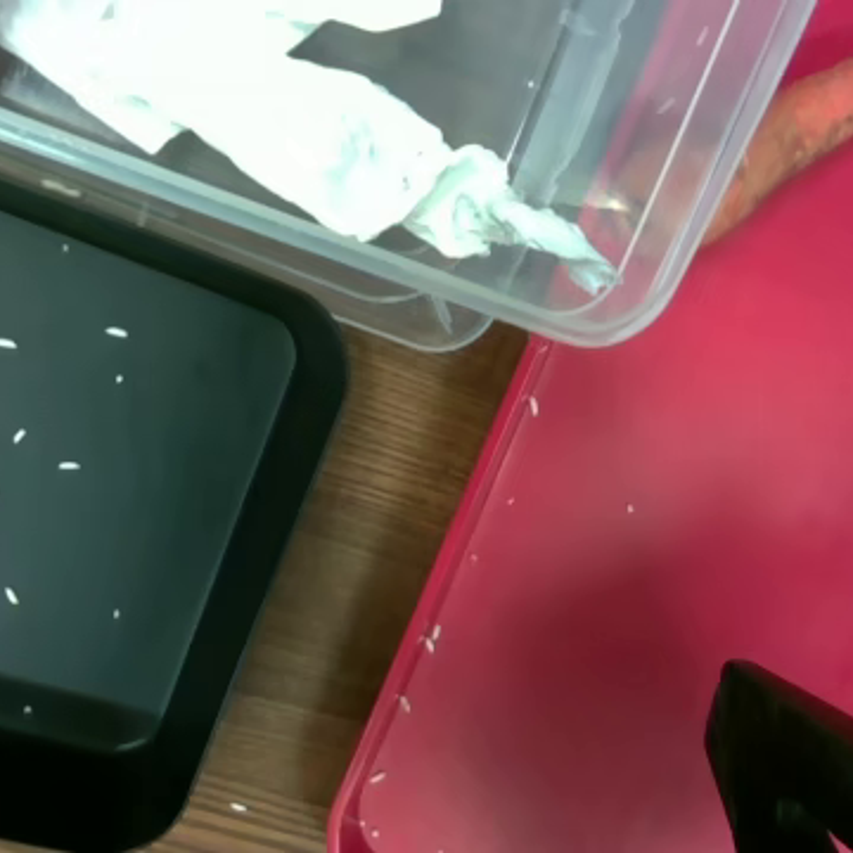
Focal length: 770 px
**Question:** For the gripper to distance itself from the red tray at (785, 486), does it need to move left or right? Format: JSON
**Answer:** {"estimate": "left"}

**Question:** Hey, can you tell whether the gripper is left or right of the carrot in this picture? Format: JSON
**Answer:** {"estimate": "left"}

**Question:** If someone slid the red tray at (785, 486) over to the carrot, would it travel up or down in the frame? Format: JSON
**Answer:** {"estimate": "up"}

